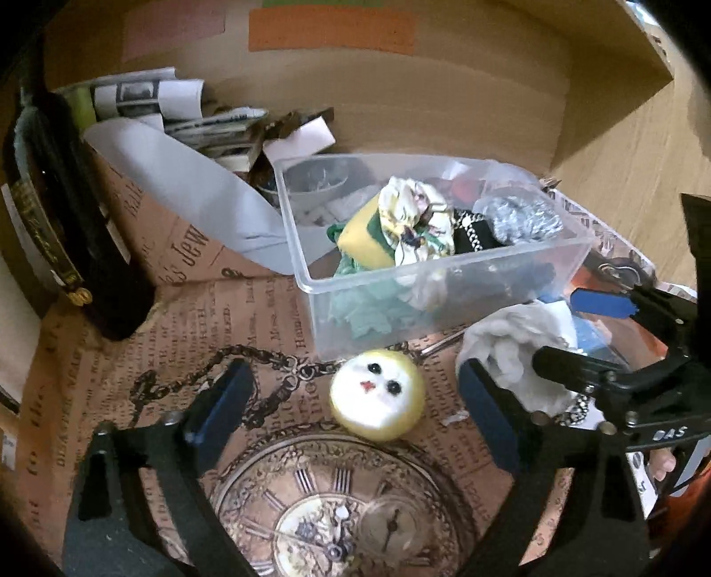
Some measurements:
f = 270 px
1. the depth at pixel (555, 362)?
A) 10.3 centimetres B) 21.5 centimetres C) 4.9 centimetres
A
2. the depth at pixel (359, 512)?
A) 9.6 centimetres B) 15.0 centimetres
A
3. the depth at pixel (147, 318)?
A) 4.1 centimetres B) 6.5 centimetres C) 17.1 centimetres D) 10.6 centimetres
C
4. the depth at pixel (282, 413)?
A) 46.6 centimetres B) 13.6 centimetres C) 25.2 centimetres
B
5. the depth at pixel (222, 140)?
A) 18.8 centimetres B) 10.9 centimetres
A
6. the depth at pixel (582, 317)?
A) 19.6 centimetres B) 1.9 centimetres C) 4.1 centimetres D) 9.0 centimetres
A
